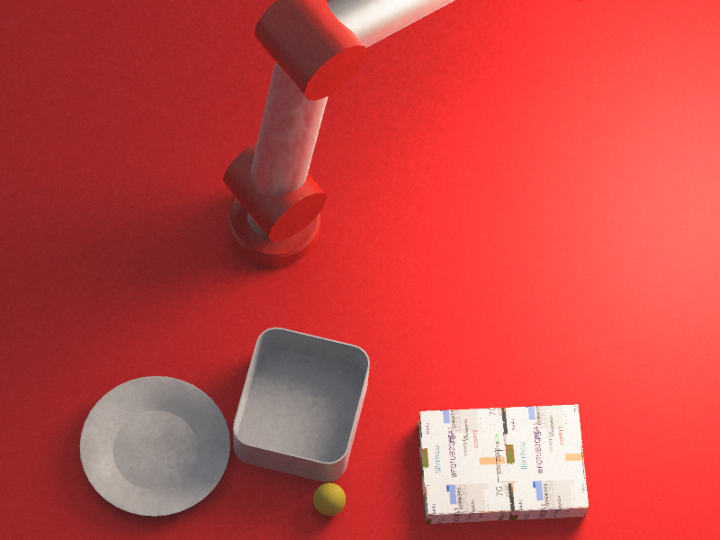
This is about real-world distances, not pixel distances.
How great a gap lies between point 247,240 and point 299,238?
0.071 meters

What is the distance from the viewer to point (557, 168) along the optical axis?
11.947ft

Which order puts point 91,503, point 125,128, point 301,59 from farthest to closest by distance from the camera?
point 125,128
point 91,503
point 301,59

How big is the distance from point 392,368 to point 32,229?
53.6 centimetres

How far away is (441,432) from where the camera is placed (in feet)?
11.242

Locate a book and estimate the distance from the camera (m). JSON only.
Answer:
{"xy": [502, 463], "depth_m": 3.411}

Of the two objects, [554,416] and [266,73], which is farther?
[266,73]

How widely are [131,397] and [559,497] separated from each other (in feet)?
1.915

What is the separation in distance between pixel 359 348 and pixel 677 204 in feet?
1.709

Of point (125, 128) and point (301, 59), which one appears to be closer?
point (301, 59)

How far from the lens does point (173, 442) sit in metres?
3.439

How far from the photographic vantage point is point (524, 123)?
3.670m

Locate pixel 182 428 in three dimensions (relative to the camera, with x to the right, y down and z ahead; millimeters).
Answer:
(-237, 212, 3448)

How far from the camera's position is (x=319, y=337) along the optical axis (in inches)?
135.58

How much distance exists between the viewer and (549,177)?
3.635m

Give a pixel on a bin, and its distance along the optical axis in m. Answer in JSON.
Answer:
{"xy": [301, 404], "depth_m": 3.471}

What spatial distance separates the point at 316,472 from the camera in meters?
3.402

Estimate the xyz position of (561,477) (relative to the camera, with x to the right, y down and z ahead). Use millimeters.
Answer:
(265, 273, 3406)

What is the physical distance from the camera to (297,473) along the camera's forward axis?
3.424 m
